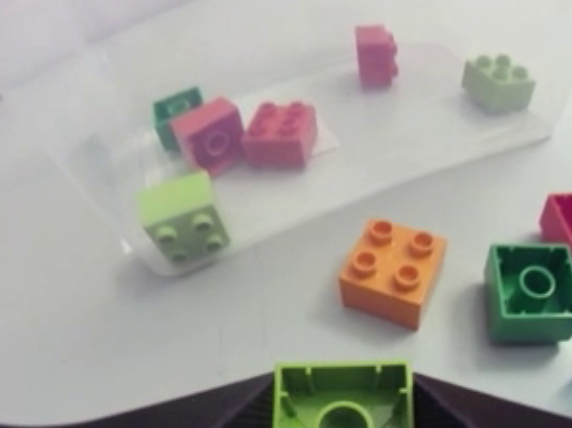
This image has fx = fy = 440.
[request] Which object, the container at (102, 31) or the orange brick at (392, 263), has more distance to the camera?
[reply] orange brick
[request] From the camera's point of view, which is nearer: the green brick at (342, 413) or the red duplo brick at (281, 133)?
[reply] green brick
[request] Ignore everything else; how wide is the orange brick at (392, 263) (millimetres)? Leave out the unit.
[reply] 31
